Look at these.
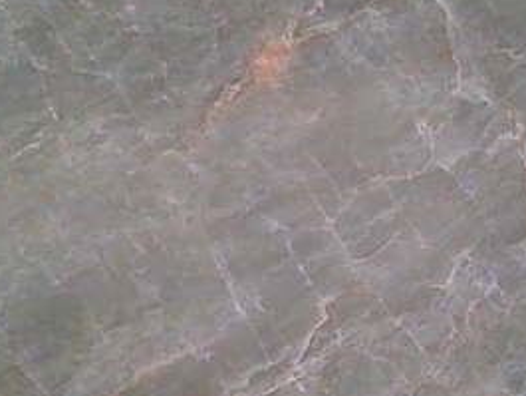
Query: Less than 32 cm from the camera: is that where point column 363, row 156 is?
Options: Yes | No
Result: Yes
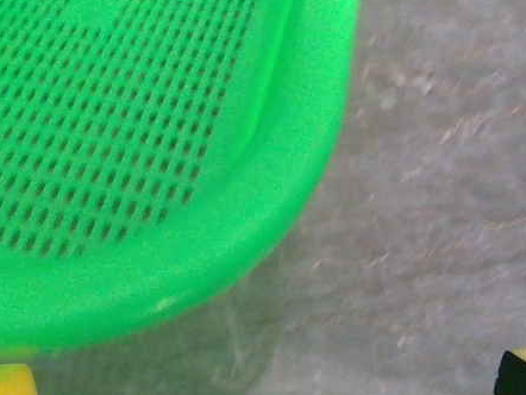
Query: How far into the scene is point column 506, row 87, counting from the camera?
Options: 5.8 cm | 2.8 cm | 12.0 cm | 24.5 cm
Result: 24.5 cm
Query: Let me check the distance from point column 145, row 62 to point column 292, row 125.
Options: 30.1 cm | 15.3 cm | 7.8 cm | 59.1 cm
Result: 15.3 cm
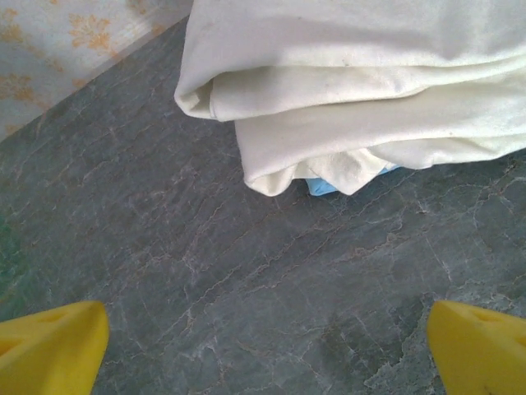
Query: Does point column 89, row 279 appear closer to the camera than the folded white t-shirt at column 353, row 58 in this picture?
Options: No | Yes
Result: No
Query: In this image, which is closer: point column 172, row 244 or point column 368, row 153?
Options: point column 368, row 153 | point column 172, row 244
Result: point column 368, row 153
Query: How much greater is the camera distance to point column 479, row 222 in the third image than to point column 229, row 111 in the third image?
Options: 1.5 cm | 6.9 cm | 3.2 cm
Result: 3.2 cm
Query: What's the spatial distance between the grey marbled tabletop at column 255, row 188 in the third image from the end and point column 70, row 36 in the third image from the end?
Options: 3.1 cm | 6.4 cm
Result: 6.4 cm
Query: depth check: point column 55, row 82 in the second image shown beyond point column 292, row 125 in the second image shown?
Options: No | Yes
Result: Yes
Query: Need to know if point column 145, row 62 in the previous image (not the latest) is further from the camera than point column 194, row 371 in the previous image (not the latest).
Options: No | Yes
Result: Yes
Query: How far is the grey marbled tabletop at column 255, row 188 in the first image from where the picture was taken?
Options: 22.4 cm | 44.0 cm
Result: 22.4 cm
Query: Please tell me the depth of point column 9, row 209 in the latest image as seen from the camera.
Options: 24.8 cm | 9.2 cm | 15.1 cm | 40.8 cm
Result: 40.8 cm
